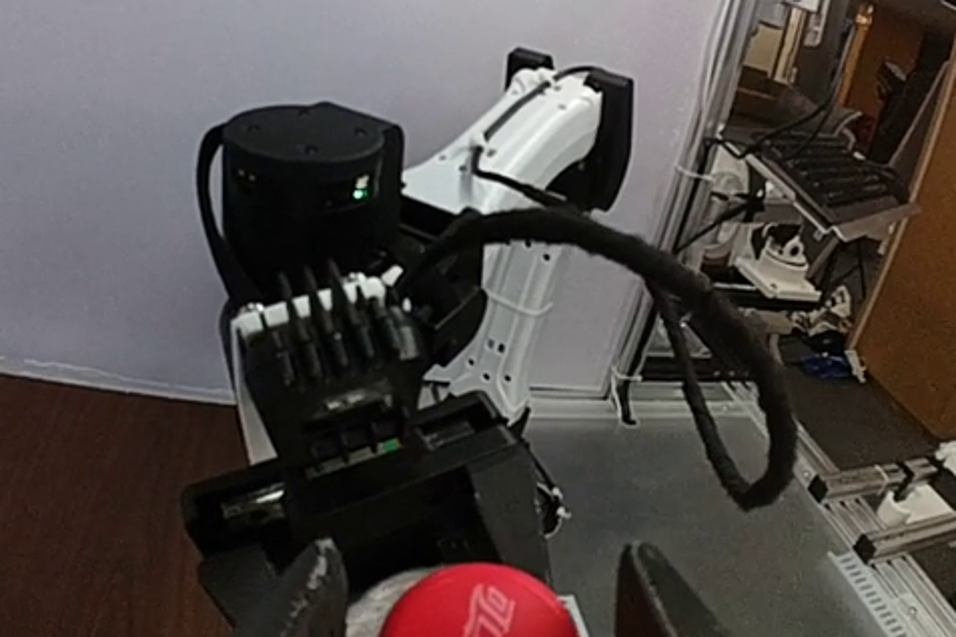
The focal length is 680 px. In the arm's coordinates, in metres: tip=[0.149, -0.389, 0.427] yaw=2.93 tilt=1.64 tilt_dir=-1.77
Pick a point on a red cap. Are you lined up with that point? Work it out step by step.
Red cap: at (482, 625)
Spot straight below the gripper: (481, 574)
Error right in the image ≈ 0.000 m
Error up in the image ≈ -0.010 m
Image right, in the arm's axes = (cos(yaw), sin(yaw)) = (cos(2.93), sin(2.93)) = (-0.978, 0.210)
Image up, in the arm's axes = (-sin(yaw), cos(yaw)) = (-0.210, -0.978)
Move = error right × image right + error up × image up = 0.000 × (-0.978, 0.210) + (-0.010) × (-0.210, -0.978) = (0.002, 0.010) m
Goal = tip + move = (0.149, -0.389) + (0.002, 0.010) = (0.151, -0.379) m
Distance to move = √(0.002² + 0.010²) = 0.010 m
Lined up (within 0.02 m)? 0.010 < 0.02, so yes
